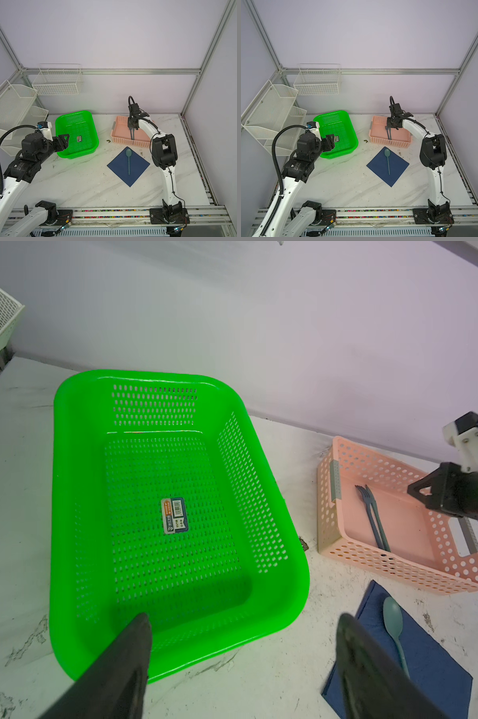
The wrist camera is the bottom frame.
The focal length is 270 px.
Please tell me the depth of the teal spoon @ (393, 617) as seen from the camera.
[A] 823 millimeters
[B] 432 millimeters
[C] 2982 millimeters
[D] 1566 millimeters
[B] 432 millimeters
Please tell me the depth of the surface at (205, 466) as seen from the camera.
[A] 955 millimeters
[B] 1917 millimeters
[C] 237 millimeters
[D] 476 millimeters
[D] 476 millimeters
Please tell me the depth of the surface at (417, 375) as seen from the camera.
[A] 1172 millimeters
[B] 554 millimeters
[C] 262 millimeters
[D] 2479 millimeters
[B] 554 millimeters
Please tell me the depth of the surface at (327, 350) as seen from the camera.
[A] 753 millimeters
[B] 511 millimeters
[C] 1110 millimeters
[B] 511 millimeters
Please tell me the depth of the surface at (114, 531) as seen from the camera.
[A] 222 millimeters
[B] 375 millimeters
[B] 375 millimeters
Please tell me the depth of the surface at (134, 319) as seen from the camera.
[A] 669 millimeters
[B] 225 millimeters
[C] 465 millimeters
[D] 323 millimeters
[C] 465 millimeters
